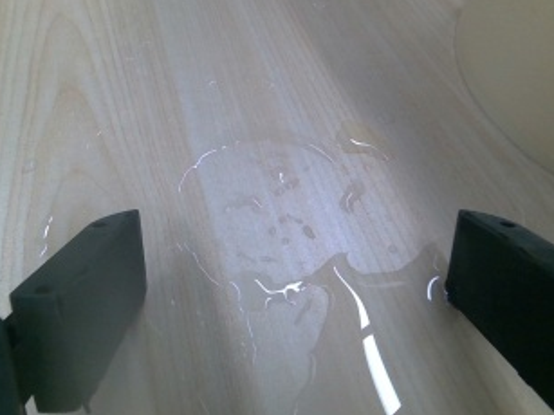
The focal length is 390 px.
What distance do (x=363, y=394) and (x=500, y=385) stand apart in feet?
0.107

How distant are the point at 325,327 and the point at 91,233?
0.195 feet

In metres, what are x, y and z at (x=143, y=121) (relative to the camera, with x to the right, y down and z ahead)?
(-0.045, -0.029, 0.129)

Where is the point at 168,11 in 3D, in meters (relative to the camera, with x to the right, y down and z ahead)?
(-0.044, -0.080, 0.158)

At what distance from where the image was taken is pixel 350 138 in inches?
5.05

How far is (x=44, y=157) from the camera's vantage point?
12.1 cm

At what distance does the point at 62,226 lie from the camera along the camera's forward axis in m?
0.110

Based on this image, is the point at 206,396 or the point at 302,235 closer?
the point at 206,396

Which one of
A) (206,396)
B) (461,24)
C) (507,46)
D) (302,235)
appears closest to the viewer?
(206,396)

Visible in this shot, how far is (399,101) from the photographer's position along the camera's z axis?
0.137 m

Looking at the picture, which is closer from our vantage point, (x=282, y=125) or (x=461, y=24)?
(x=282, y=125)

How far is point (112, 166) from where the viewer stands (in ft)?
0.393

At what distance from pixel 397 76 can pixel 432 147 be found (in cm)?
3.2

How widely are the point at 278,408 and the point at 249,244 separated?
4.2cm

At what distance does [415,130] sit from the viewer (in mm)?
130

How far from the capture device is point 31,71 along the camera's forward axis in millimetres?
139

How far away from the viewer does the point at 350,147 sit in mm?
126

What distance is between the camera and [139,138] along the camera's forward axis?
126 mm

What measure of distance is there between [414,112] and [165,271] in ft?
0.314

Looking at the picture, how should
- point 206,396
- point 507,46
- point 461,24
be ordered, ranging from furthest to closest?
point 461,24 > point 507,46 > point 206,396

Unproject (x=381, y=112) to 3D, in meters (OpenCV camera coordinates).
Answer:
(0.035, -0.032, 0.134)

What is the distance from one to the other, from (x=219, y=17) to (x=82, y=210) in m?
0.095

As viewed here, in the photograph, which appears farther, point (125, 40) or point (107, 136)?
point (125, 40)
